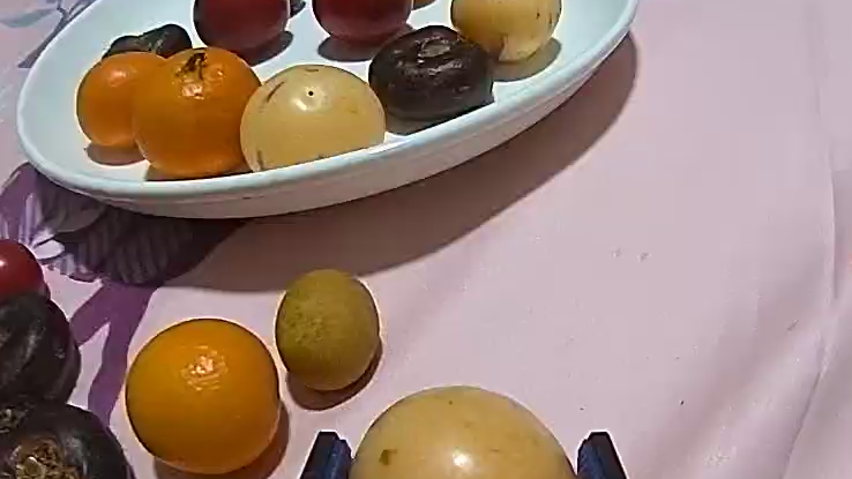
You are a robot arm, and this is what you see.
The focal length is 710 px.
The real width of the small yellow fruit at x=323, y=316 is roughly 1.0 in.
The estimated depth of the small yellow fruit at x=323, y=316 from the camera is 6.3 in.
